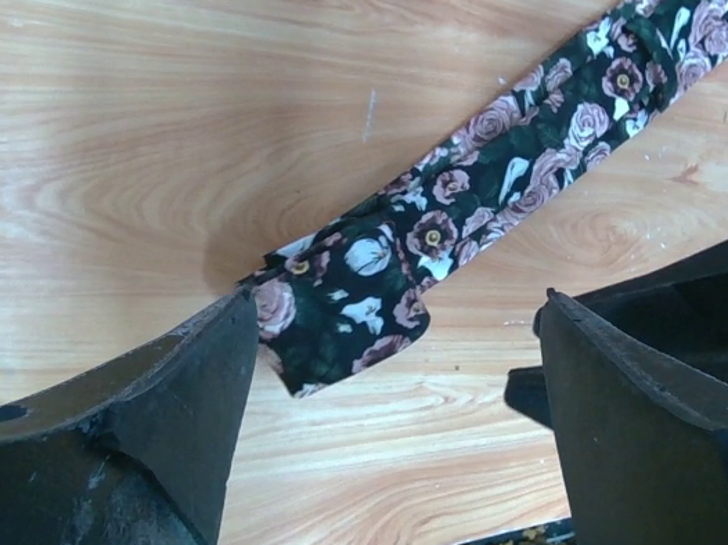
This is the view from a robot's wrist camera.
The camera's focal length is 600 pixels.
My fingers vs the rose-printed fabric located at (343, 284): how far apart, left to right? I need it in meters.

Left 0.020 metres

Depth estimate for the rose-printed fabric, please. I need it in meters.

0.206 metres

